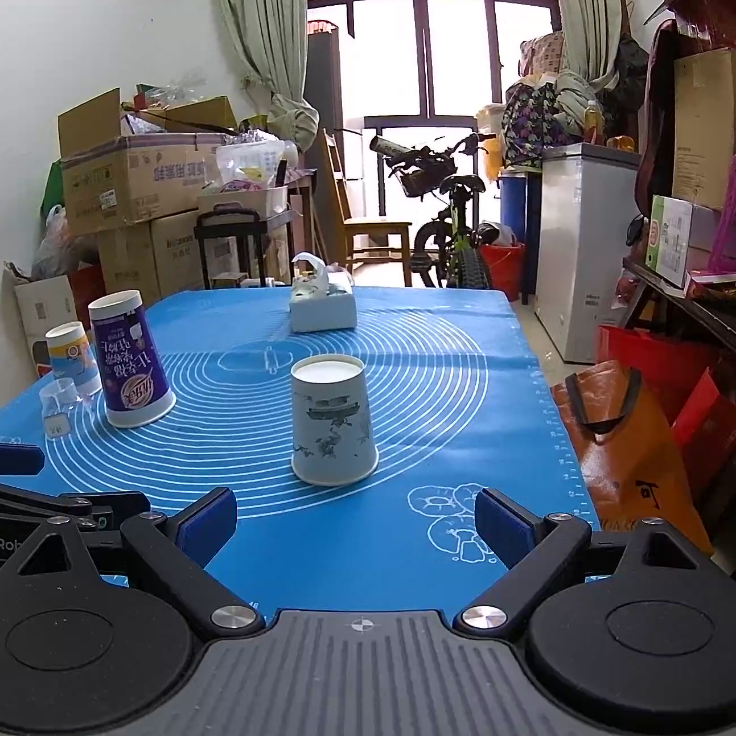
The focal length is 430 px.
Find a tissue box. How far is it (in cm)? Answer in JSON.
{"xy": [313, 313], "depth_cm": 56.2}
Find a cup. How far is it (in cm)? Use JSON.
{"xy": [336, 452], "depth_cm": 29.0}
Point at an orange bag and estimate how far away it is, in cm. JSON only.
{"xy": [630, 459], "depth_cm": 58.3}
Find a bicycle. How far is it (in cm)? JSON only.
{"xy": [424, 169], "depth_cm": 144.9}
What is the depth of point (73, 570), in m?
0.060
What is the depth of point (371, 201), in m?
2.964
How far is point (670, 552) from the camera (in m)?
0.070
